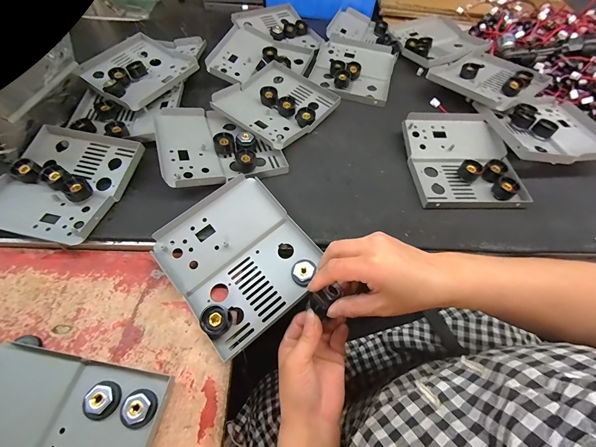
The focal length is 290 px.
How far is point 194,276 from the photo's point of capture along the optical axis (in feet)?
1.13

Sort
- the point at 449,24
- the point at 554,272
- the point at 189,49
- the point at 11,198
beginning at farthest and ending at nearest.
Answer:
the point at 449,24 > the point at 189,49 > the point at 11,198 > the point at 554,272

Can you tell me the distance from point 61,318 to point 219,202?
0.707 ft

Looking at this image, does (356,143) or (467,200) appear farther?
(356,143)

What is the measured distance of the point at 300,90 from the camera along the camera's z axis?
0.53 meters

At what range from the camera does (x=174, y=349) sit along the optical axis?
12.14 inches

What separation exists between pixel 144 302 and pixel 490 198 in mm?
492

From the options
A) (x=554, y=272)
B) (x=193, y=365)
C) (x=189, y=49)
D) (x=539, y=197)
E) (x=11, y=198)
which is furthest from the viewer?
(x=189, y=49)

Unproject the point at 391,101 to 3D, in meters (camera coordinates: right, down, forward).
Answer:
(0.179, -0.234, 0.551)

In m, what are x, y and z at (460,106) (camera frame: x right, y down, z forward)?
(0.310, -0.223, 0.547)

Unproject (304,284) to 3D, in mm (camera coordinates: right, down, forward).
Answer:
(7, 69, 324)

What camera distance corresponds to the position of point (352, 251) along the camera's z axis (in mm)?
256

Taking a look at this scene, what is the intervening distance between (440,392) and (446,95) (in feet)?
1.74

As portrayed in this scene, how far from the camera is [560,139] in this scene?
0.47m

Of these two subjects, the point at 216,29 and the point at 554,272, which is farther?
the point at 216,29

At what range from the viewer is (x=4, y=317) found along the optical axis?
0.32 metres

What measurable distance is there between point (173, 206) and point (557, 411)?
0.41 metres

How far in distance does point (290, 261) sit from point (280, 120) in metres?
0.26

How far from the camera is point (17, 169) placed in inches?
15.49

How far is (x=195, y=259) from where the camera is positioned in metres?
0.35

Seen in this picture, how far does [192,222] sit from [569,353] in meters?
0.38

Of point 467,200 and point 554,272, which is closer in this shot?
point 554,272

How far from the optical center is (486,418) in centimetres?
19.0
